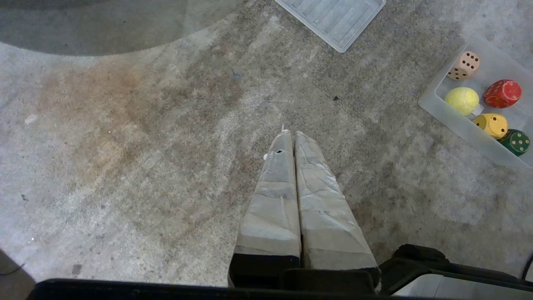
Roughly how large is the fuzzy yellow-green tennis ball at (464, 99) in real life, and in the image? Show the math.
Actual size: about 6.2 cm
Opposite edges: (452, 89), (475, 108)
Size in pixels = sqrt((475 - 452)^2 + (108 - 89)^2) = 30 px
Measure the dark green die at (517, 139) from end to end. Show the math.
Actual size: about 4.9 cm
Opposite edges: (509, 149), (523, 132)
Size in pixels = sqrt((523 - 509)^2 + (149 - 132)^2) = 22 px
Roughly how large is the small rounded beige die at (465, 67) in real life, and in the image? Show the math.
Actual size: about 4.8 cm
Opposite edges: (456, 61), (474, 73)
Size in pixels = sqrt((474 - 456)^2 + (73 - 61)^2) = 22 px
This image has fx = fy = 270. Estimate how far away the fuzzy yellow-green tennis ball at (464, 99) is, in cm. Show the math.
Distance = focal length * actual size / size in pixels = 270 * 6.2 / 30 = 55.8 cm
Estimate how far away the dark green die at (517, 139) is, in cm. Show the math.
Distance = focal length * actual size / size in pixels = 270 * 4.9 / 22 = 60.1 cm
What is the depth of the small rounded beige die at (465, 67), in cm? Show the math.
Distance = focal length * actual size / size in pixels = 270 * 4.8 / 22 = 58.9 cm
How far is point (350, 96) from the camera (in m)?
0.633
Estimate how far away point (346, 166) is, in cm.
61.5
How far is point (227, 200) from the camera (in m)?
0.594
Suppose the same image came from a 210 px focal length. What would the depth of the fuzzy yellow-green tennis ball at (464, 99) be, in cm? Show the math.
Distance = focal length * actual size / size in pixels = 210 * 6.2 / 30 = 43.4 cm
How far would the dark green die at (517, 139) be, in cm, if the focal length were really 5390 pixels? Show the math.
Distance = focal length * actual size / size in pixels = 5390 * 4.9 / 22 = 1200.5 cm
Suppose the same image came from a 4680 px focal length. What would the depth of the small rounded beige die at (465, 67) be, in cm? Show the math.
Distance = focal length * actual size / size in pixels = 4680 * 4.8 / 22 = 1021.1 cm
